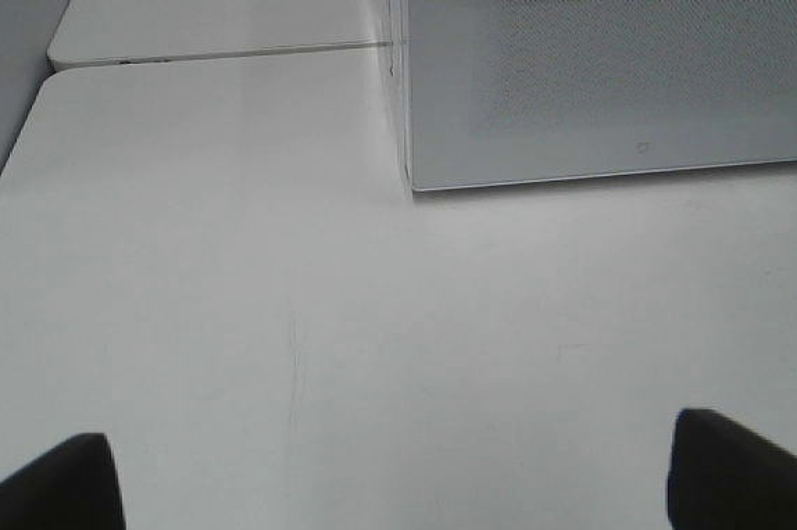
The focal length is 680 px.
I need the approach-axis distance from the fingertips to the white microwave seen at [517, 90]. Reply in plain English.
The approach depth from the fingertips to the white microwave seen at [517, 90] is about 403 millimetres.
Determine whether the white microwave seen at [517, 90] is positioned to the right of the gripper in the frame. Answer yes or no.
Yes
